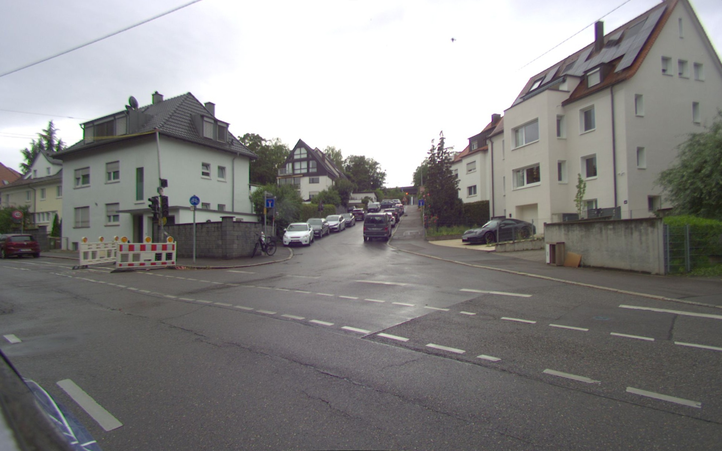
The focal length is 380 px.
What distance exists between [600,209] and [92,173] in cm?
3422

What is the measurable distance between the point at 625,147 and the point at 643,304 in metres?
18.8

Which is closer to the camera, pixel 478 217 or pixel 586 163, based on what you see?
pixel 586 163

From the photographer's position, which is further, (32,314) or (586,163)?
(586,163)

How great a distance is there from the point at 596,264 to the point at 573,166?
15.2 meters

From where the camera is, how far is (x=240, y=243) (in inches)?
705

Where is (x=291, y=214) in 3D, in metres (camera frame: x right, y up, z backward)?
(-4.80, 0.73, -28.46)

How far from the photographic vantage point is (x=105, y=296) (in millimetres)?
8986

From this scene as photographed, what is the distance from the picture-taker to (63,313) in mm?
7172

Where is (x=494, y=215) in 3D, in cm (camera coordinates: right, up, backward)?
(1213, 77, -3275)

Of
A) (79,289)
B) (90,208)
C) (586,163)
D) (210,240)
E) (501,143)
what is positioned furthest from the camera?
(501,143)

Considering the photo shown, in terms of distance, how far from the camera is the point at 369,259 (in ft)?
56.5

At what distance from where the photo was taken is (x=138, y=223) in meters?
25.6

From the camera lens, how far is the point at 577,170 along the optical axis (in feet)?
80.4

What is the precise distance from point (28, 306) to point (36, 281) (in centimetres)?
520

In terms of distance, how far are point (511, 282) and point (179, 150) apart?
77.8 feet

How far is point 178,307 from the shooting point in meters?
25.3

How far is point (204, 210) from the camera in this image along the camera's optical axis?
90.0 feet

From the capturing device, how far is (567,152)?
25208 millimetres

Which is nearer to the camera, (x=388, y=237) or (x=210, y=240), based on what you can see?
(x=210, y=240)

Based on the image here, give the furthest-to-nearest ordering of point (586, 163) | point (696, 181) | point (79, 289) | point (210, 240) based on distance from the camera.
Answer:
point (586, 163) → point (210, 240) → point (696, 181) → point (79, 289)

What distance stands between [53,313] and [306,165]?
6375 centimetres

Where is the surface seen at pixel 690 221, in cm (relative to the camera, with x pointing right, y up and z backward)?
(932, 7, -1042)
